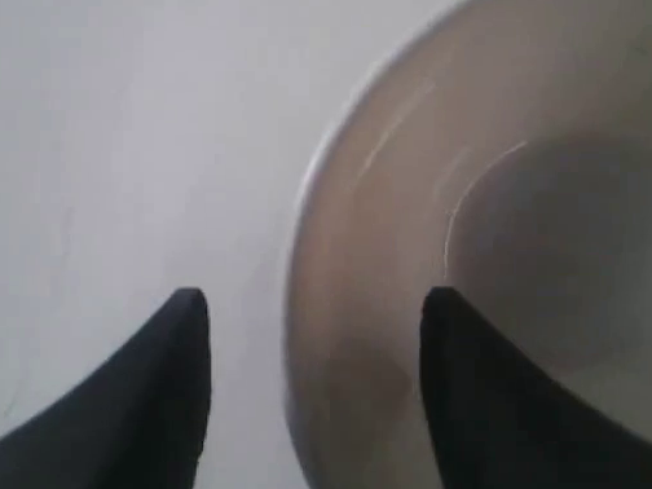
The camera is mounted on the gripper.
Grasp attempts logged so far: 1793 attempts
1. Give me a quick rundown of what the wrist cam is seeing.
The view is a blurry close-up of a curved, brownish-grey dish-like object with a pale rim, cut off by the frame on the right. A plain light grey surface fills the left side. Two dark gripper fingertips poke in from the bottom.
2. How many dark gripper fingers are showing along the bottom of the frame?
There are two dark gripper fingers in view.
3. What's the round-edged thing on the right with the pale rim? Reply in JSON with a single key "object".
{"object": "round dish, like a plate or shallow bowl"}
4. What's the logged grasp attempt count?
The log shows 1793 grasp attempts so far.
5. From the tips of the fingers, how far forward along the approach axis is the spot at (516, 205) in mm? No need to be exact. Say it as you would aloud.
Thirty-two millimetres.
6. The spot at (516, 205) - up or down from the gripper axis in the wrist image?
Up.
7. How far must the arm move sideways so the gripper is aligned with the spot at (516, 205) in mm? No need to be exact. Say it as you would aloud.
Forty-six millimetres to the right.
